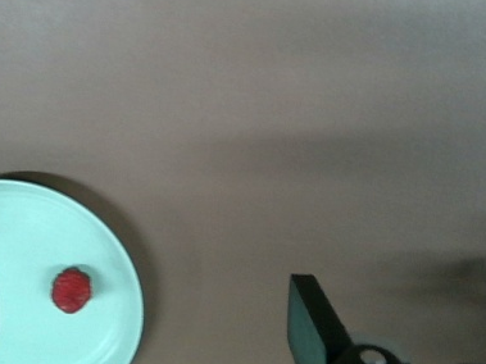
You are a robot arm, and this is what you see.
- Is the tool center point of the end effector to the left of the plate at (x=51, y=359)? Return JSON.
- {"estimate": false}
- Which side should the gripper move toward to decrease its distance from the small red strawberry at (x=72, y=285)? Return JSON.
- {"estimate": "left"}
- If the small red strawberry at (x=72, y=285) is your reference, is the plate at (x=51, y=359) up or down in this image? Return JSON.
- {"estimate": "down"}
